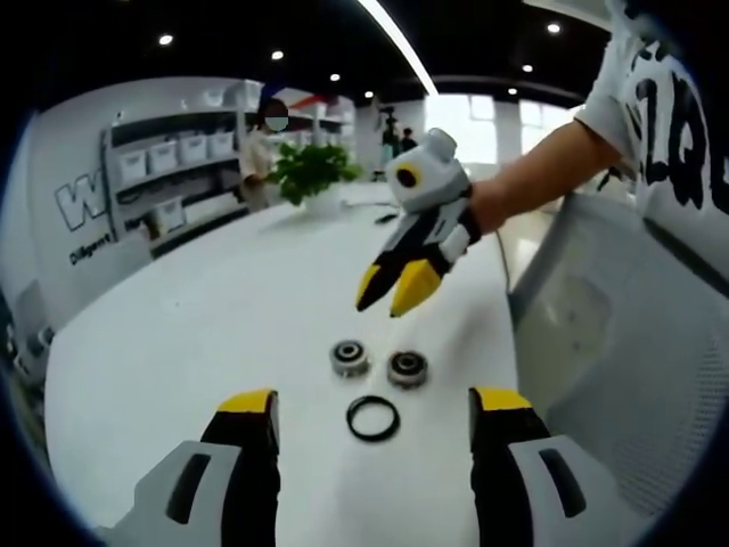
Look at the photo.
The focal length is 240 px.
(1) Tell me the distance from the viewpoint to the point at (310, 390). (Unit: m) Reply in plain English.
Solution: Looking through the camera, the point at (310, 390) is about 0.222 m away.
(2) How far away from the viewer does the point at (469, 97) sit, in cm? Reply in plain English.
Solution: Seen from the camera, the point at (469, 97) lies at a depth of 372.2 cm.
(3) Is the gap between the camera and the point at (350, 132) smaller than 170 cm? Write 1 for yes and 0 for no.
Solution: 0
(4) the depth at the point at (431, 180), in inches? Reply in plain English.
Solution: The estimated depth of the point at (431, 180) from the camera is 8.7 in.
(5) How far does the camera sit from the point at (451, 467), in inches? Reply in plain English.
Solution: Along the camera's viewing axis, the point at (451, 467) is 5.5 in out.
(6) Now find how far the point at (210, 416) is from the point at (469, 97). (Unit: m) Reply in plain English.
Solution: Taking depth into account, the point at (469, 97) and the point at (210, 416) are 5.796 m apart.
